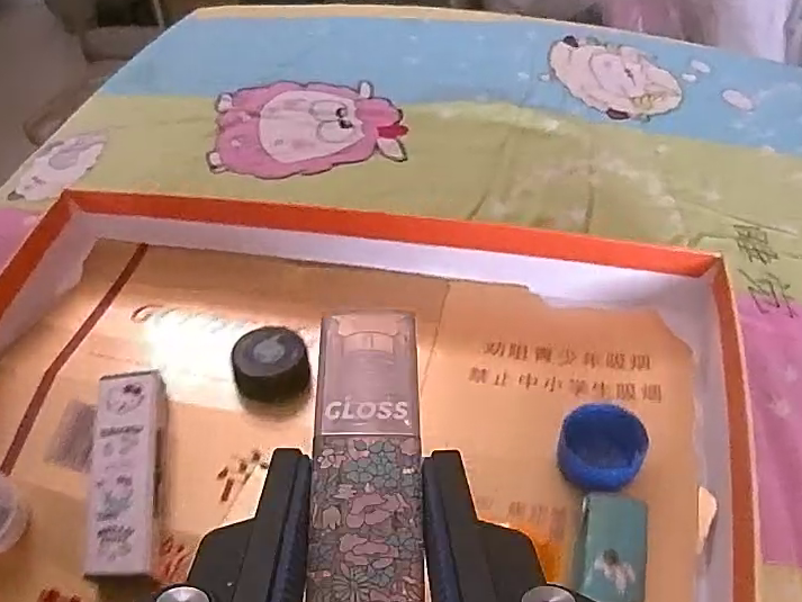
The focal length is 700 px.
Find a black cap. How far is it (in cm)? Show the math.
Location: (269, 360)
Opposite edges: (271, 326), (271, 402)
Span in the image = 402 − 326 = 76 px
Actual span ≈ 2.9 cm
Depth = focal length × actual span / span in the image = 700 × 2.9 / 76 = 26.7 cm
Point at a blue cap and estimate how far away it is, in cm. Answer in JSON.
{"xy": [600, 436], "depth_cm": 21.9}
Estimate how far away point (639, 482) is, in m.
0.214
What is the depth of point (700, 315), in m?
0.252
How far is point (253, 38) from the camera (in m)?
0.489
